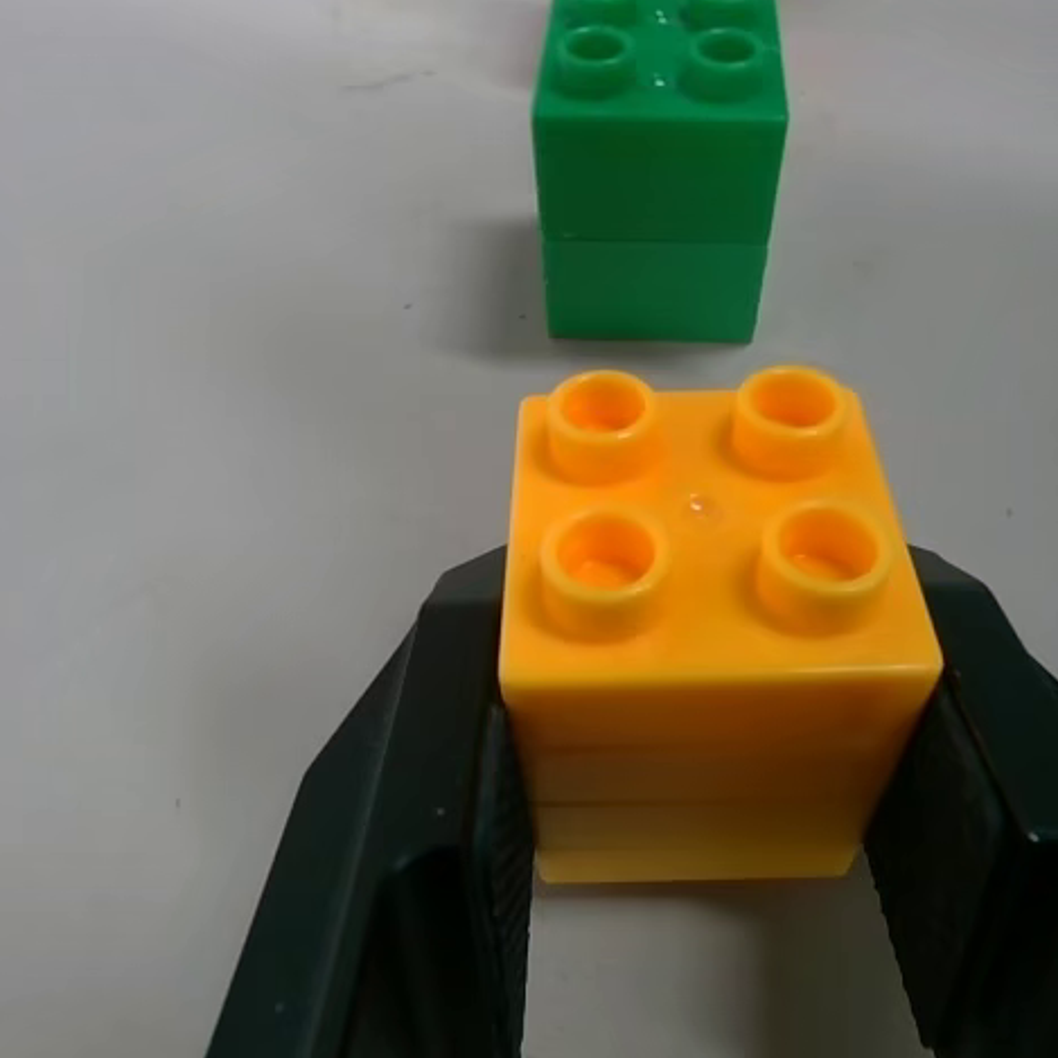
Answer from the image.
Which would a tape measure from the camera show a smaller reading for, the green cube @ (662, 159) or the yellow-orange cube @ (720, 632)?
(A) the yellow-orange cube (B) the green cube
A
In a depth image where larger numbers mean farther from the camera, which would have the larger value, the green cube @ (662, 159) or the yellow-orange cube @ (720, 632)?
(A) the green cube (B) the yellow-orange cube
A
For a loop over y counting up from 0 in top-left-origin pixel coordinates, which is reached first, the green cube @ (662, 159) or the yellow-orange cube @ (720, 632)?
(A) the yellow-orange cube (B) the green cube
B
